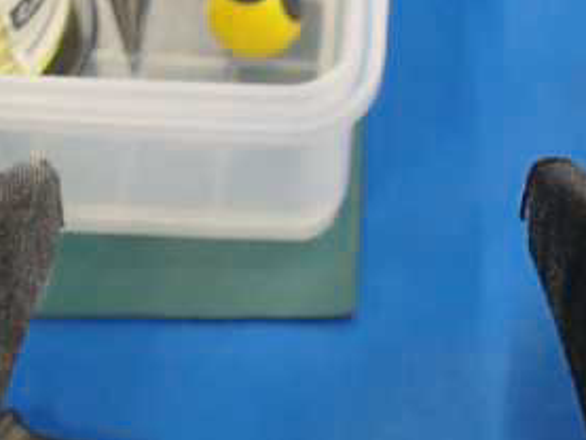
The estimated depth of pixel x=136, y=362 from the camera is 13.0 inches.
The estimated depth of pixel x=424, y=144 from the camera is 14.1 inches.
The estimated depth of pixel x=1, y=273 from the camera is 5.7 inches.
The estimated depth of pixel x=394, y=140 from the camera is 14.2 inches.
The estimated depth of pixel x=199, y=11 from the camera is 14.8 inches.
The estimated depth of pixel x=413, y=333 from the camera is 13.1 inches.
